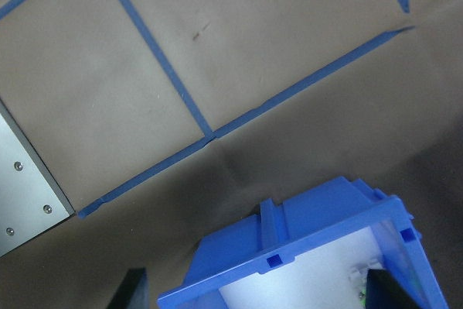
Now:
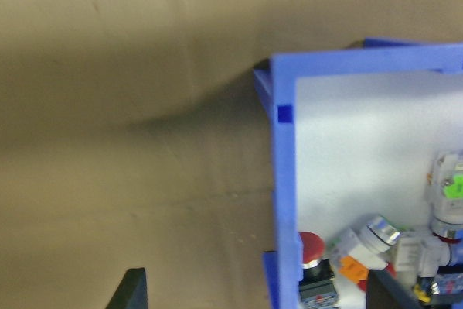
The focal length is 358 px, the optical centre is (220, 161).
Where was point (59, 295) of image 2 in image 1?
out of view
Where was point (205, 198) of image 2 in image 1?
out of view
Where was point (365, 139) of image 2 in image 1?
out of view
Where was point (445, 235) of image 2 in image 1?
out of view
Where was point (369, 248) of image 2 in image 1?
out of view
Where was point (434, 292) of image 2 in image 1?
out of view
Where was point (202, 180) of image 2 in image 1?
out of view
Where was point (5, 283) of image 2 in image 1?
out of view
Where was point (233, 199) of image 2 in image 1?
out of view
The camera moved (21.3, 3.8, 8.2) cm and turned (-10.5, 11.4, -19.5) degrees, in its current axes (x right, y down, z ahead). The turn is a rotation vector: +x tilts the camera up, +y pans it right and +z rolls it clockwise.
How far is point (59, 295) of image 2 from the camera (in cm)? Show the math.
Same point in image 1: out of view, so can't triangulate
Depth ≈ 41.3 cm
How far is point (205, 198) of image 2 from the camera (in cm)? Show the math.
Same point in image 1: out of view, so can't triangulate
Depth ≈ 36.6 cm
